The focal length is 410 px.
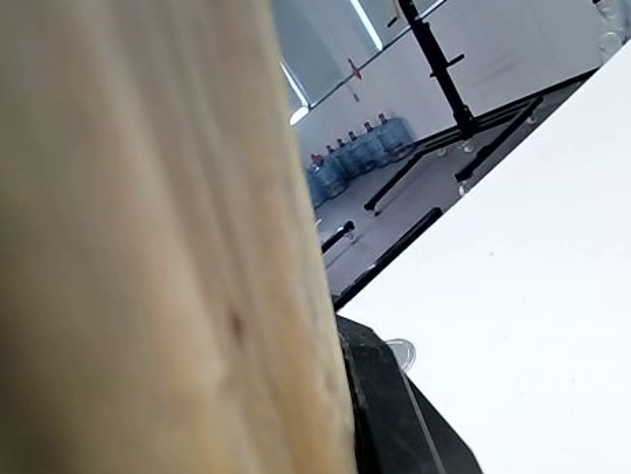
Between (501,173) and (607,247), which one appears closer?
(607,247)

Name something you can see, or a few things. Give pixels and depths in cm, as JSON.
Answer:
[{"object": "held leg", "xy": [45, 276], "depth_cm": 3.7}]

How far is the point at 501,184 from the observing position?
19.59 inches

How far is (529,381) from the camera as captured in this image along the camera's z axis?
0.24 metres

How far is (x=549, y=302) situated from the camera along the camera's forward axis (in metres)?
0.29

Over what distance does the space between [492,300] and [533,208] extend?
0.420ft

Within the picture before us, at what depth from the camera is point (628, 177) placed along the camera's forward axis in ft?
1.20

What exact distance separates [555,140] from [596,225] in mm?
207

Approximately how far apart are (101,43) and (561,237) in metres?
0.37

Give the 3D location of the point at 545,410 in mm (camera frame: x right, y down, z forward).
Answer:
(122, 92, 223)

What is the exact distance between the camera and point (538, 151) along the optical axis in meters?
0.51

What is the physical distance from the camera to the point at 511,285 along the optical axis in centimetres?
33.2

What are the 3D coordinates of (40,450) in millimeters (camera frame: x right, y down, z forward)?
(-30, 23, 40)

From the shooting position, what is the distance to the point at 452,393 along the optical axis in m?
0.27

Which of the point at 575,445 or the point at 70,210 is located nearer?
the point at 70,210

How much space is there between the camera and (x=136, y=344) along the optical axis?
0.04 metres

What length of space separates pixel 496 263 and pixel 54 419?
1.227ft

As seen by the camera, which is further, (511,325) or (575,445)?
(511,325)
